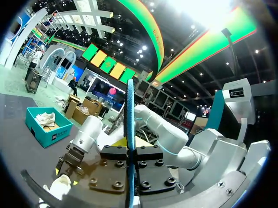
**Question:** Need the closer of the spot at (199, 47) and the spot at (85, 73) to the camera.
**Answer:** The spot at (199, 47).

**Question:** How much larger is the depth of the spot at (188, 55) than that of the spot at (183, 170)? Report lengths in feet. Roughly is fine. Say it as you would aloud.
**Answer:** Ten feet.

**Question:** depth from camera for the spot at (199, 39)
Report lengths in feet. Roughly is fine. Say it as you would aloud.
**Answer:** Seven feet.

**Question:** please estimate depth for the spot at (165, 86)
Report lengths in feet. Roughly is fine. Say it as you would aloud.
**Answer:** Twenty-four feet.

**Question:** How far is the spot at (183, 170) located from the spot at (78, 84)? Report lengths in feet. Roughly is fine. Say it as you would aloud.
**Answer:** Twenty-six feet.

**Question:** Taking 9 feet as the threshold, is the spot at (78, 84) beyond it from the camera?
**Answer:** Yes.

